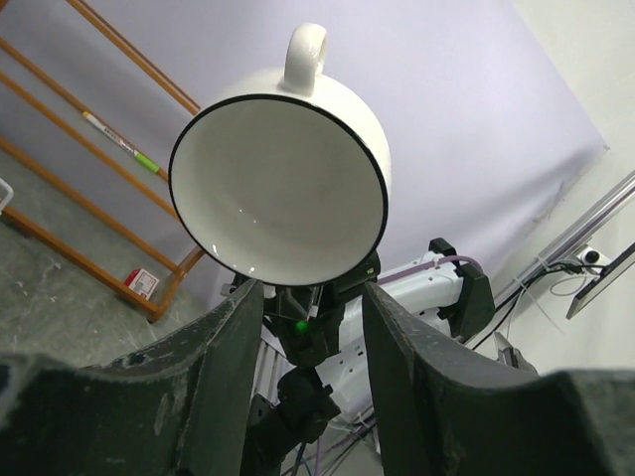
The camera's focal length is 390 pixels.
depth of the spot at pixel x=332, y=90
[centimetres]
About 17.5 cm.
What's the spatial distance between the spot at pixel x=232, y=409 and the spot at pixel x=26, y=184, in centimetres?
About 73.4 cm.
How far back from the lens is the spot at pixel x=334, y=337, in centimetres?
About 44.0 cm.
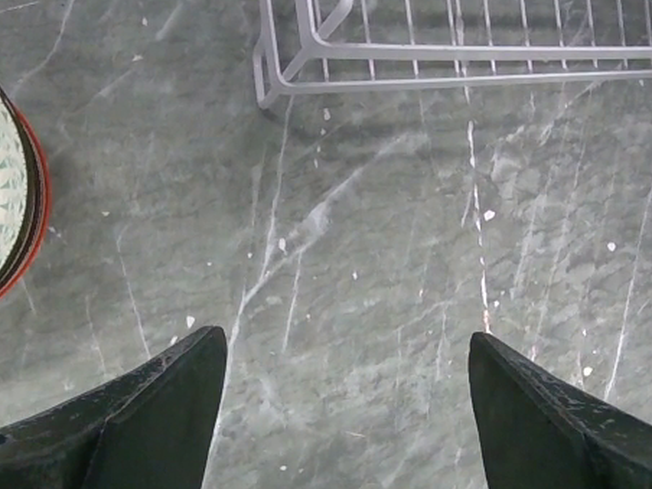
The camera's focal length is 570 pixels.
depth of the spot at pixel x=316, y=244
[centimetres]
About 33.8 cm.
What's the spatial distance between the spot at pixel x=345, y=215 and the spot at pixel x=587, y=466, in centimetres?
About 27.0 cm.
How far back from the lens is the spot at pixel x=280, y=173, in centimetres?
About 33.2 cm.
